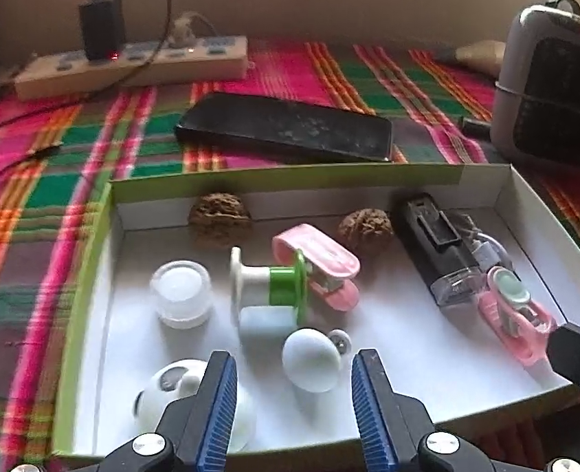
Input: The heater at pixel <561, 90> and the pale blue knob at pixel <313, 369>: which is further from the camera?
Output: heater
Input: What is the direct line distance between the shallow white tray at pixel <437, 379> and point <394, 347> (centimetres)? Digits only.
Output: 2.5
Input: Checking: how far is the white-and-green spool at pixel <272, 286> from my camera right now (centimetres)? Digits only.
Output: 17.5
